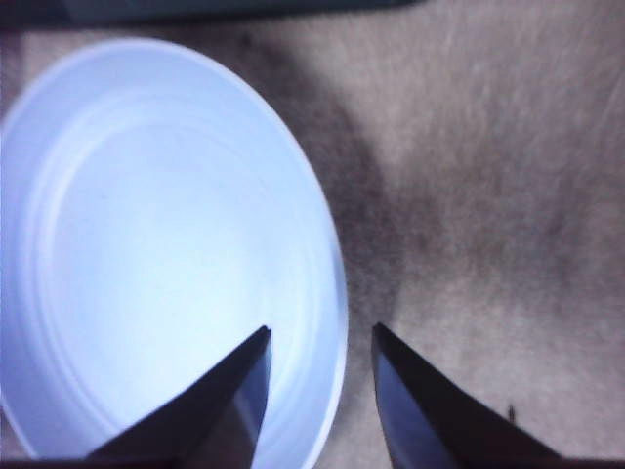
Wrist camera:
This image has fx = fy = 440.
<question>Is the blue plate at pixel (147,244) less than 13 centimetres out from the lens? Return a boolean. It may not be in the frame, in which case answer 'n/a'.</question>
<answer>false</answer>
